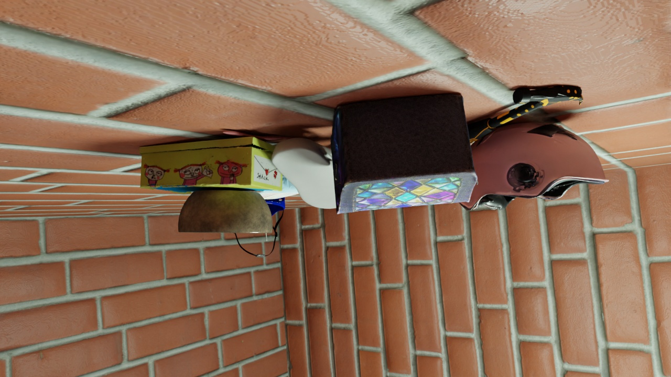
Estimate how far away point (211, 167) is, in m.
0.789
